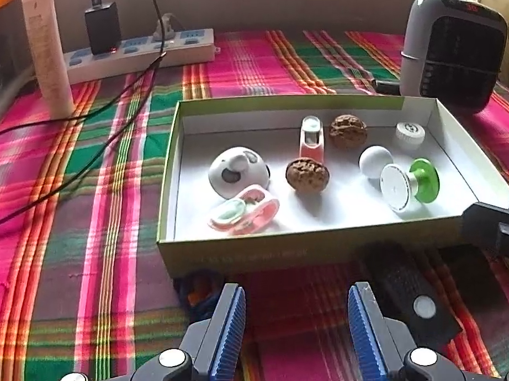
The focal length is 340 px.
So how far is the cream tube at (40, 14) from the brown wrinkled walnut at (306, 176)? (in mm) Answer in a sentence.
A straight line from the cream tube at (40, 14) to the brown wrinkled walnut at (306, 176) would be 305 mm long.
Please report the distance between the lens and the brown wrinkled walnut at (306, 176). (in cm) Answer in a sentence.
Seen from the camera, the brown wrinkled walnut at (306, 176) lies at a depth of 22.6 cm.
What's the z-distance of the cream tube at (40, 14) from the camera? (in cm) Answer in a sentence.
Looking through the camera, the cream tube at (40, 14) is about 22.0 cm away.
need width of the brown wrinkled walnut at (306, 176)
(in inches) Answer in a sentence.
For the brown wrinkled walnut at (306, 176), the width is 1.2 in.
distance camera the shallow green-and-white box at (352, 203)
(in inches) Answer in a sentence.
In camera coordinates, the shallow green-and-white box at (352, 203) has a depth of 9.5 in.
